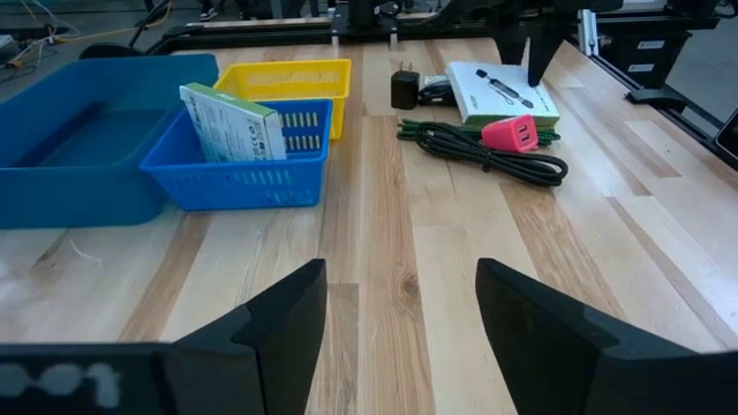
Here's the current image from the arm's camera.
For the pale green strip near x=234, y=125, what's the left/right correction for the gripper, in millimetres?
128 millimeters to the left

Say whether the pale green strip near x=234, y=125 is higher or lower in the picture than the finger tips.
higher

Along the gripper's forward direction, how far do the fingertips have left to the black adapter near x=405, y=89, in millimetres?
396 millimeters

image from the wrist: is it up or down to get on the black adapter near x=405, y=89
up

